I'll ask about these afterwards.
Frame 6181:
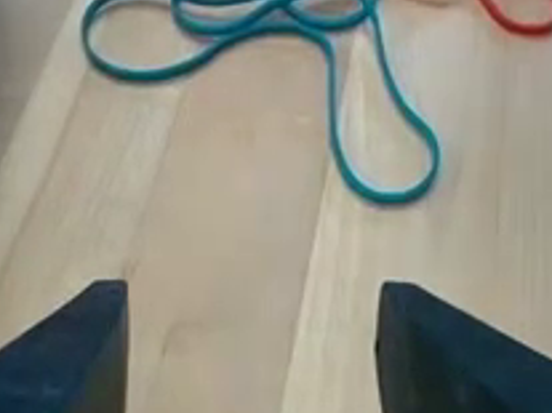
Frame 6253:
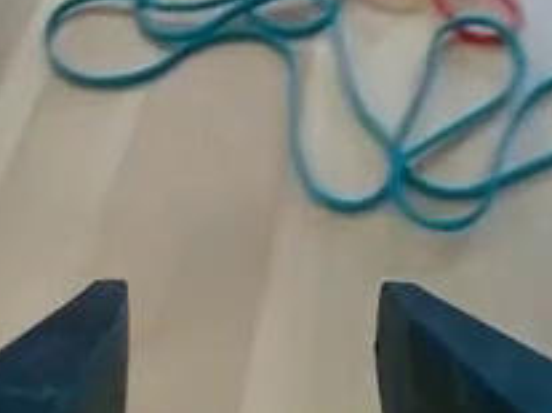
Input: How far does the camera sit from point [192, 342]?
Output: 22.2 centimetres
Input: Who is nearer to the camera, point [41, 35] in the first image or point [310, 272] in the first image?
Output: point [310, 272] in the first image
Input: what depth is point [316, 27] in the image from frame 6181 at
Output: 27.8 centimetres
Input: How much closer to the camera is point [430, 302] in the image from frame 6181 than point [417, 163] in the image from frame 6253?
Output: 15.2 centimetres
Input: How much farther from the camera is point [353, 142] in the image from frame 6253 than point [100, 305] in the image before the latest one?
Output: 16.2 centimetres
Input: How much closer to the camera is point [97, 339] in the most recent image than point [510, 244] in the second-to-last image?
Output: 15.5 centimetres
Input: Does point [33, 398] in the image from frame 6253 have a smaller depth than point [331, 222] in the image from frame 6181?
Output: yes
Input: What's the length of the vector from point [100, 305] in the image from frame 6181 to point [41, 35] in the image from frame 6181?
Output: 20.2 centimetres
